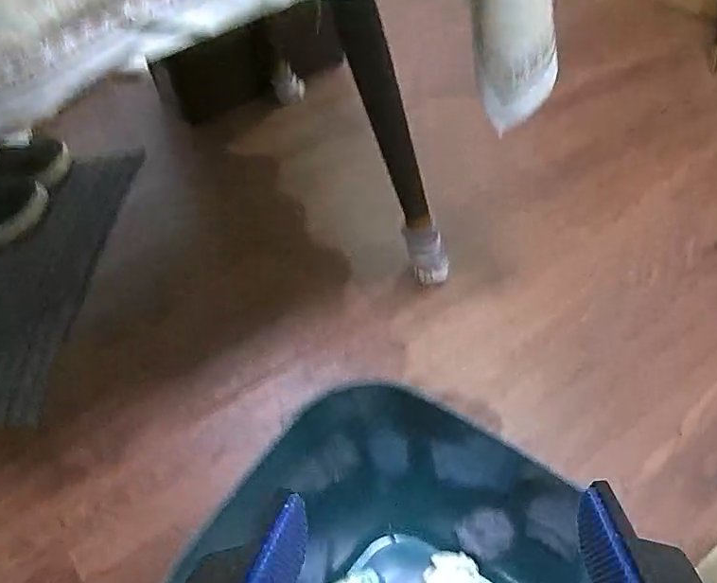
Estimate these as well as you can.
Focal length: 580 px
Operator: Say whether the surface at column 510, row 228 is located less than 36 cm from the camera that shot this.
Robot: no
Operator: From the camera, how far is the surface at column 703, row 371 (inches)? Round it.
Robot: 25 in
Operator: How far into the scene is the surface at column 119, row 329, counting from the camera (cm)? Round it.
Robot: 79 cm
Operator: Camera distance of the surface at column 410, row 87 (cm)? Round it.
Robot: 108 cm
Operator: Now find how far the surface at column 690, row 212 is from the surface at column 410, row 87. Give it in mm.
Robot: 574 mm
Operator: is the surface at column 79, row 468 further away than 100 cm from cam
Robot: no
